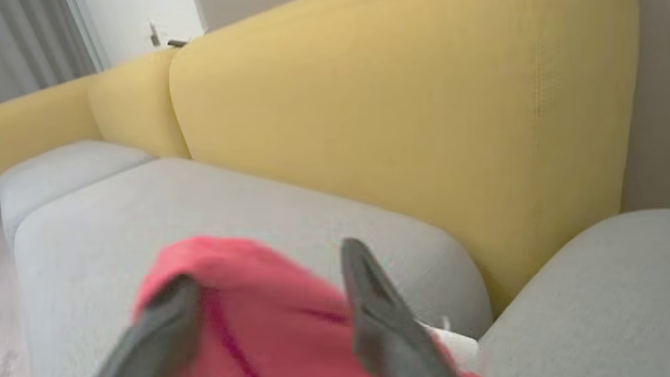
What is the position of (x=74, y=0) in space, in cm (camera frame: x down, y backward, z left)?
(-126.9, -251.7, 173.1)

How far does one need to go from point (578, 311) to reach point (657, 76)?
1.595 ft

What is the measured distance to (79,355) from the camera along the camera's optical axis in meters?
0.431

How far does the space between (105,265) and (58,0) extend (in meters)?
2.943

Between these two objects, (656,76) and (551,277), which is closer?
(551,277)

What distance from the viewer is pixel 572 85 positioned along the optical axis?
1.719ft

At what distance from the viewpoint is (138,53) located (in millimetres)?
2076

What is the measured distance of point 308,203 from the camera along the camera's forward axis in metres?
0.722

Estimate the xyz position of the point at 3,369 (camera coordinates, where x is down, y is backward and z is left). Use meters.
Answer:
(0.497, -0.936, 0.911)

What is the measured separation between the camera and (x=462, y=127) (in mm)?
563

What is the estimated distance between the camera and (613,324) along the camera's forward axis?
0.345 meters

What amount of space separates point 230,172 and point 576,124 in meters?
0.695

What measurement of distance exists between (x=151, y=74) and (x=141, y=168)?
14.20 inches

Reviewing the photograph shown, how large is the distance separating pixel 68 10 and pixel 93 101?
1.265 metres

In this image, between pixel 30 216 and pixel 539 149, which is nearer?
pixel 539 149

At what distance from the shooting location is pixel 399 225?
61.5cm

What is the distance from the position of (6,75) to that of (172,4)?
5.822 feet

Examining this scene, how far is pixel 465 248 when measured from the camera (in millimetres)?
622

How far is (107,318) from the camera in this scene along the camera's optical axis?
1.572 ft

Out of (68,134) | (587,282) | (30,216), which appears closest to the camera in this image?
(587,282)

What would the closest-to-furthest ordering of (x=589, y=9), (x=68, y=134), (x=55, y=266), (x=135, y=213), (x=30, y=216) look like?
(x=589, y=9), (x=55, y=266), (x=135, y=213), (x=30, y=216), (x=68, y=134)

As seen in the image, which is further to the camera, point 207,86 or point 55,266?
point 207,86

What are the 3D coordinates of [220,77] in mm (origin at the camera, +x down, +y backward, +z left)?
(-276, -991, 285)
